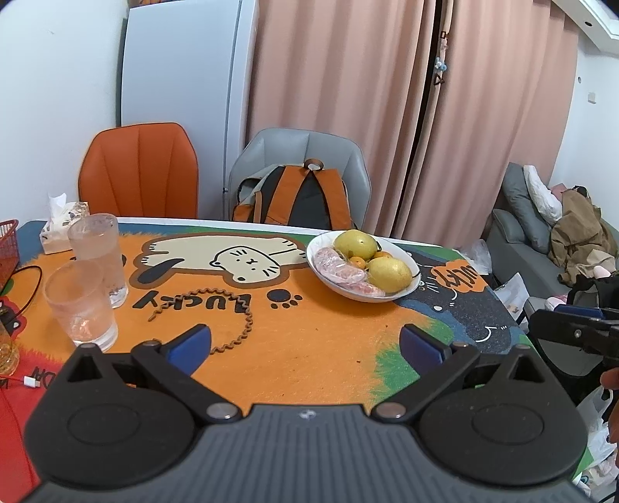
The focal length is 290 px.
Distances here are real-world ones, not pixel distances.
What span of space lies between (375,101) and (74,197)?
5.069 ft

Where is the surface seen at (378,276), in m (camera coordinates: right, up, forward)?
(0.115, -0.029, 0.448)

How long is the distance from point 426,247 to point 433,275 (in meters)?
0.123

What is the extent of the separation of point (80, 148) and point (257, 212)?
28.49 inches

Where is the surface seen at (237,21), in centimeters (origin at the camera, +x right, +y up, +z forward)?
(-26.5, 90.4, 80.3)

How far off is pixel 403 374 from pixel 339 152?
0.799 metres

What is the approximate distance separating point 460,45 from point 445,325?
5.700ft

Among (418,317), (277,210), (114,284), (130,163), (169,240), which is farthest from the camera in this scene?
(130,163)

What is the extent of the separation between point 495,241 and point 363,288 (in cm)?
194.7

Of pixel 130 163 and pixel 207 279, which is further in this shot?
pixel 130 163

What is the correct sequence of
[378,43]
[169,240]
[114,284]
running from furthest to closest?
[378,43] → [169,240] → [114,284]

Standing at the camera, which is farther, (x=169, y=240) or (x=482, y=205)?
(x=482, y=205)

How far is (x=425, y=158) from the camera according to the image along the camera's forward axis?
5.322 feet

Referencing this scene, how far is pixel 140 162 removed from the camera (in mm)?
938

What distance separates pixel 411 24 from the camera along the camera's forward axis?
114.9cm

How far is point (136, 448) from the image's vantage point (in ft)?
0.135

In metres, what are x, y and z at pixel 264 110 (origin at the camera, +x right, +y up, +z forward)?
(-0.232, 0.815, 1.433)

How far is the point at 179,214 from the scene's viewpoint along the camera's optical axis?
104.5cm

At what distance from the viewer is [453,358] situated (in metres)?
0.081

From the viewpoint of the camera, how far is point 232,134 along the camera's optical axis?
1.063m

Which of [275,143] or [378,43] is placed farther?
[378,43]

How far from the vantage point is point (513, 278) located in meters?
1.537

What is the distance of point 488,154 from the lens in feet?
5.359
